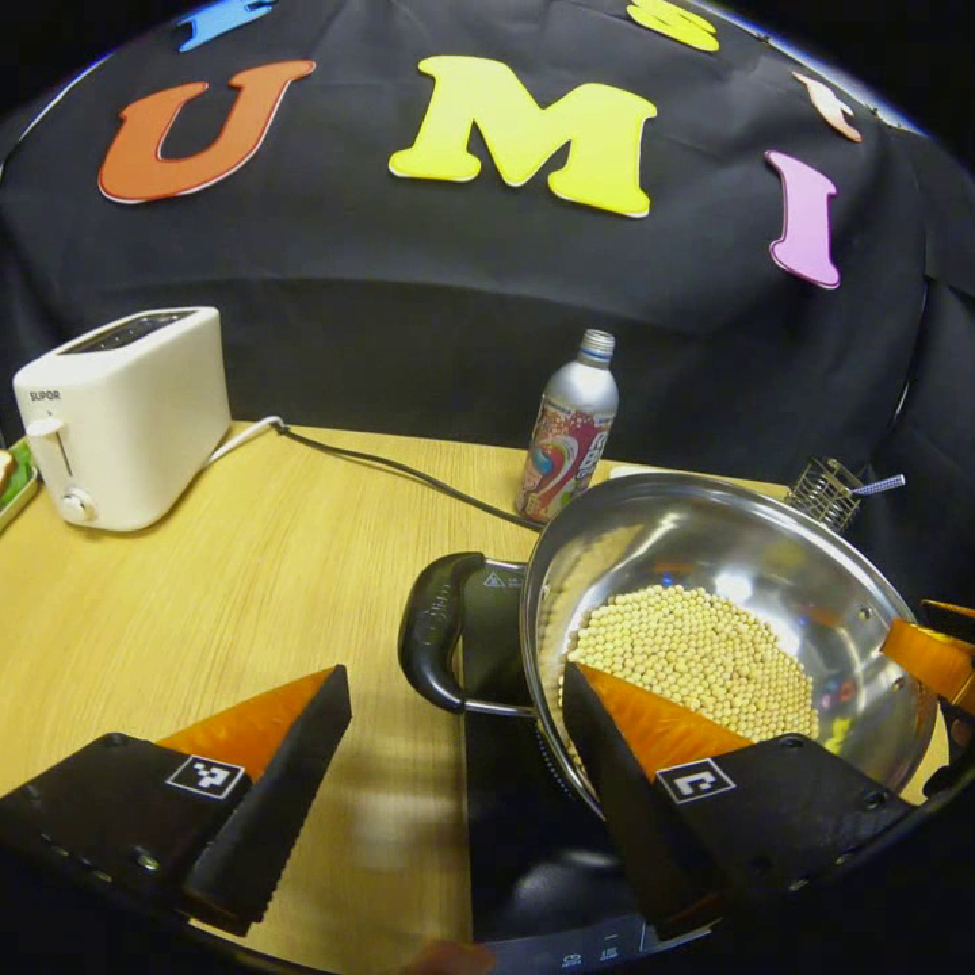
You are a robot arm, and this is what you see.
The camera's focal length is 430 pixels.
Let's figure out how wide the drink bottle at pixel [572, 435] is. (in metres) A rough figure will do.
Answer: roughly 0.06 m
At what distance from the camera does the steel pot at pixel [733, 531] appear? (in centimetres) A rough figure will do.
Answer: roughly 25 cm
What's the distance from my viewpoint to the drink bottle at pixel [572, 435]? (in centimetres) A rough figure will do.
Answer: roughly 32 cm
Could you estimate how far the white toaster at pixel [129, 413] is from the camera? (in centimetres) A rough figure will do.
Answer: roughly 23 cm
